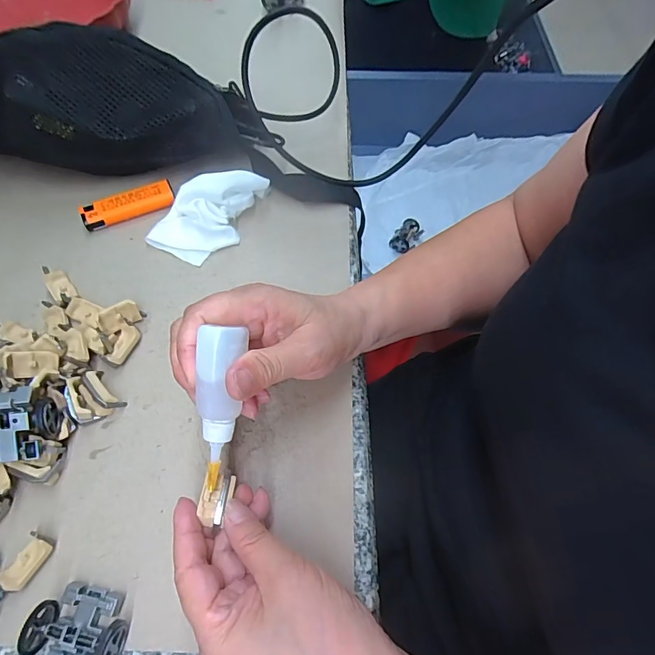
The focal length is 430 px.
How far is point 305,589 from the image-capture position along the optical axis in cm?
19.0

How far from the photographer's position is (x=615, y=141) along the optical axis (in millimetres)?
214

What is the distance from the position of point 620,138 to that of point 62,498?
36.8 centimetres

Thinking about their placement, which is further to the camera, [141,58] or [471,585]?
[141,58]

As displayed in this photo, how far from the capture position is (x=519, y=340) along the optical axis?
236mm

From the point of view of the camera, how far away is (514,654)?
275mm

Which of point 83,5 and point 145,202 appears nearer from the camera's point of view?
point 145,202

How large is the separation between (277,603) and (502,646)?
0.198 meters

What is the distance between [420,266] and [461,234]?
0.177 ft

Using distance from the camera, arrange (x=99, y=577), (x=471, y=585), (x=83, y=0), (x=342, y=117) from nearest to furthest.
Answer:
(x=99, y=577) → (x=471, y=585) → (x=342, y=117) → (x=83, y=0)

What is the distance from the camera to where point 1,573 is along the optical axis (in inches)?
9.27

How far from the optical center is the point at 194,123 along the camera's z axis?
377 mm

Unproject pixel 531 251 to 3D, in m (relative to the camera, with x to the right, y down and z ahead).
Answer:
(0.149, -0.053, 0.332)

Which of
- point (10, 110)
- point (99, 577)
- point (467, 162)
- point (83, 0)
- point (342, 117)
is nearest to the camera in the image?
point (99, 577)

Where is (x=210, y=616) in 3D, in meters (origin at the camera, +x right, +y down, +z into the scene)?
(-0.054, 0.135, 0.182)

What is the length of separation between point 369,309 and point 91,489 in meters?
0.219

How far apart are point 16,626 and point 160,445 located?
5.07 inches

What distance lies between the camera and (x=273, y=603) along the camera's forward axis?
0.186 metres

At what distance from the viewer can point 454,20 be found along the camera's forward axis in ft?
2.623

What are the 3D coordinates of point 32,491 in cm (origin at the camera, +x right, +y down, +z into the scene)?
(-19.6, 10.9, 26.6)

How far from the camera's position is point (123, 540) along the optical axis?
0.826ft

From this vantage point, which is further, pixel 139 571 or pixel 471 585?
pixel 471 585

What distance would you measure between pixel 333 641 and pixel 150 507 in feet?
0.483
